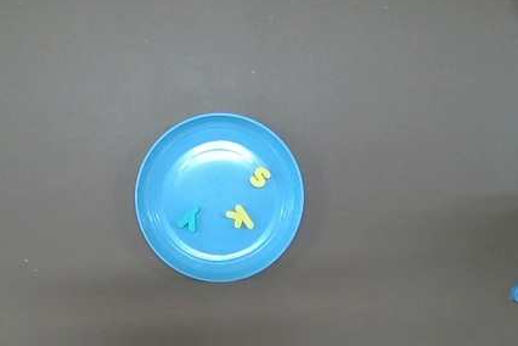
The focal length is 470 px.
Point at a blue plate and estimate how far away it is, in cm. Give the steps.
Pixel: (219, 197)
Endpoints: (135, 197), (303, 197)
Apparent span = 303 - 135 = 168 px
Actual span ≈ 19.7 cm
Distance = focal length · actual span / apparent span = 470 · 19.7 / 168 = 55.1 cm
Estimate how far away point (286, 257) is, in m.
0.585
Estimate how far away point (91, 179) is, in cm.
57.3
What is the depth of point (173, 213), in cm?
57.0
